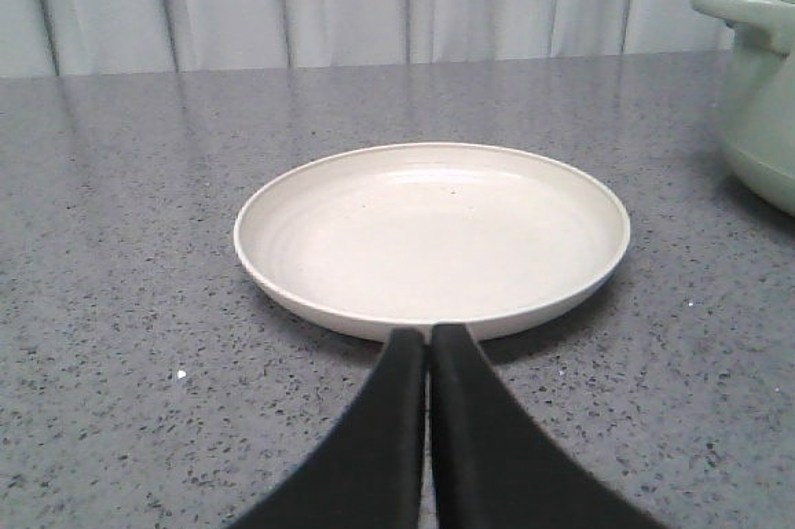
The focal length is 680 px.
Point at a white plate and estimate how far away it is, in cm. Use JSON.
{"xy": [420, 235], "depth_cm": 36.9}
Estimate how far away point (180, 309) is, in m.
0.321
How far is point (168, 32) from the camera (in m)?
0.722
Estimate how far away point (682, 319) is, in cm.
30.6
